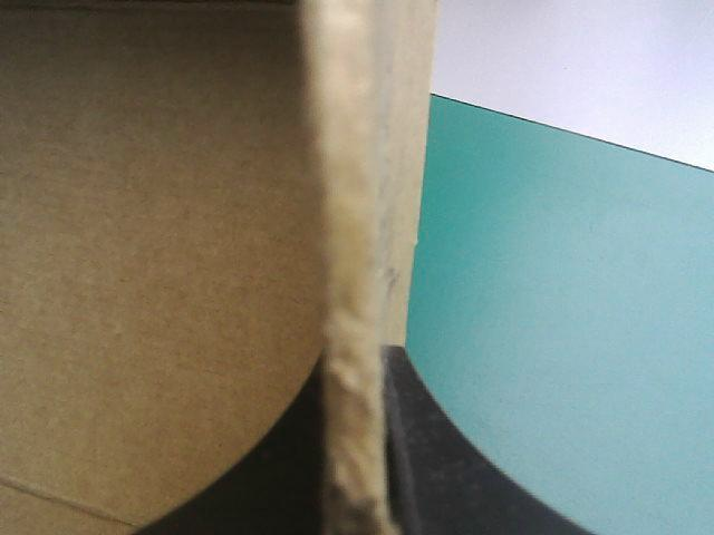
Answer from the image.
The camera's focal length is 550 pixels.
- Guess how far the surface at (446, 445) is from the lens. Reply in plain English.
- The camera sees the surface at (446, 445) at a depth of 8 cm.
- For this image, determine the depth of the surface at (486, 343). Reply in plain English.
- The surface at (486, 343) is at a depth of 41 cm.
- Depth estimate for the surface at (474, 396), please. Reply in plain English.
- The distance from the camera to the surface at (474, 396) is 39 cm.
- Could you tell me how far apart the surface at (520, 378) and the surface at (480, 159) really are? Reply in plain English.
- The actual distance between the surface at (520, 378) and the surface at (480, 159) is close to 20 cm.
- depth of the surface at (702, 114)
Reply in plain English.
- The photo places the surface at (702, 114) at a depth of 47 cm.
